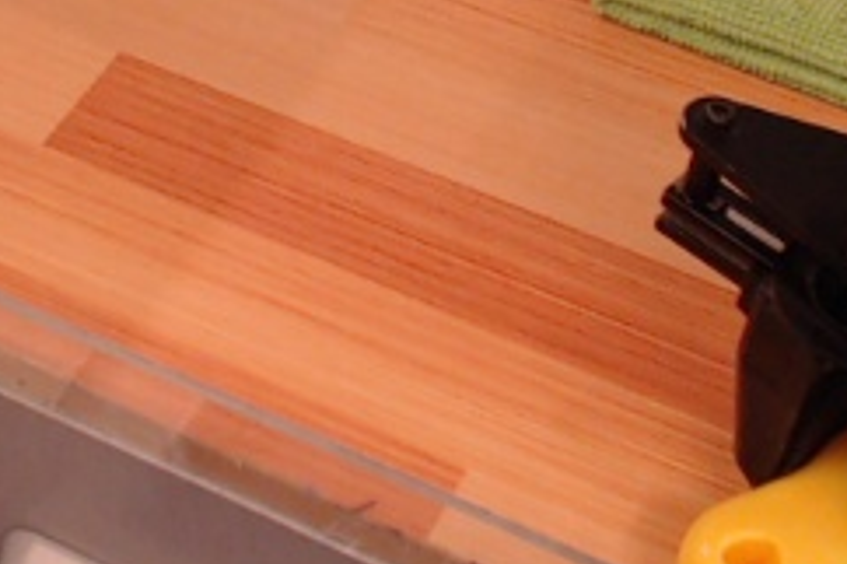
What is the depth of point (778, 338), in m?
0.359
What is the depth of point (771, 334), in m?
0.360
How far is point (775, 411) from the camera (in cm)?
36.9
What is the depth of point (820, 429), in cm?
39.0
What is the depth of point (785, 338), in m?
0.357
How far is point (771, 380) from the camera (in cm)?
36.5
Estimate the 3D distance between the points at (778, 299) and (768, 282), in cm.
0.4
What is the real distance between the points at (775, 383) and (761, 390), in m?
0.005
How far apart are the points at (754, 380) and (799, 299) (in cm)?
2.1
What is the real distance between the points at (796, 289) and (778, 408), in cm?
2.5
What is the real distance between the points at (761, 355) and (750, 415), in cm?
1.7
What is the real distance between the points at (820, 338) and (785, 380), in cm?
1.3
